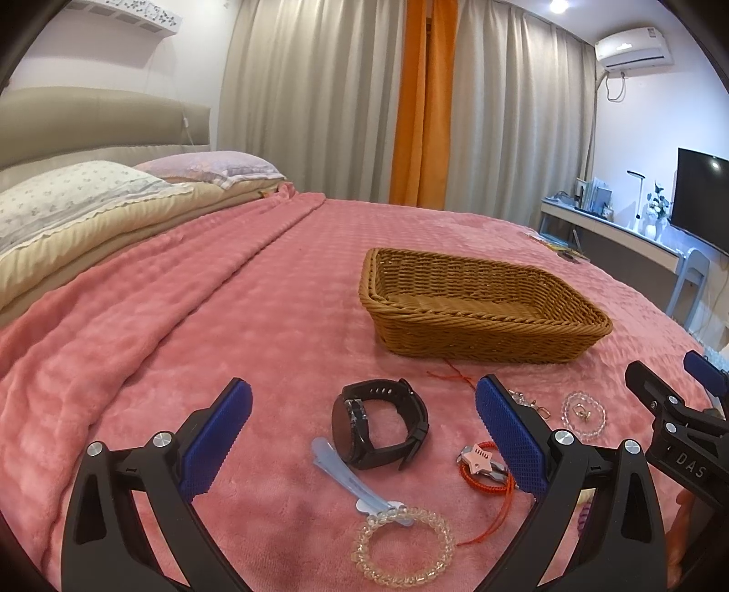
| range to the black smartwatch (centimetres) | 14.5 |
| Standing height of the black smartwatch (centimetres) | 3.6 |
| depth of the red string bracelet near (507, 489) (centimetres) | 13.1 |
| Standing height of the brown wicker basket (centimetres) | 6.0 |
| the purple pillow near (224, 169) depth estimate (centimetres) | 74.2 |
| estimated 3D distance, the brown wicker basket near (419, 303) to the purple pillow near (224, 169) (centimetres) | 77.2 |
